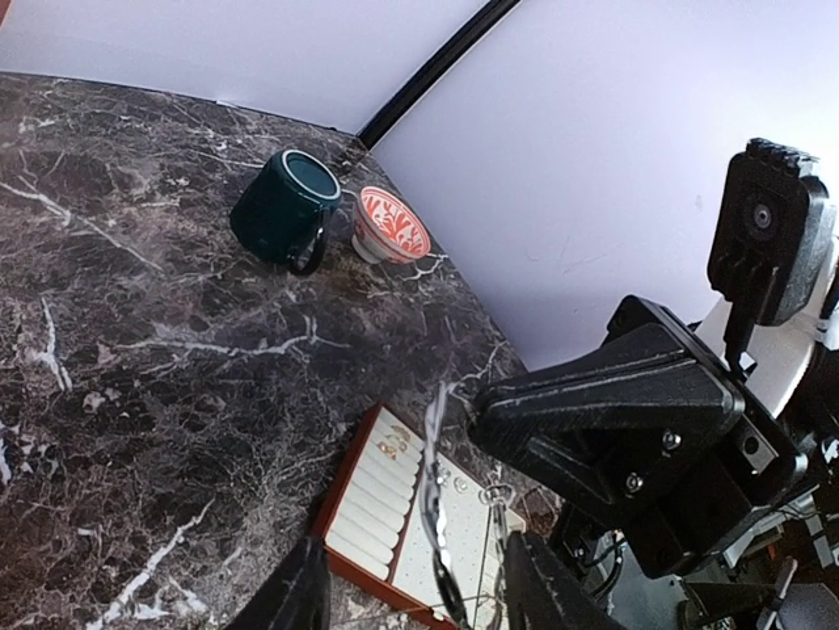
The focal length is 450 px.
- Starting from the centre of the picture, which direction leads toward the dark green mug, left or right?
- Left
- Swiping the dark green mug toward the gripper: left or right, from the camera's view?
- Right
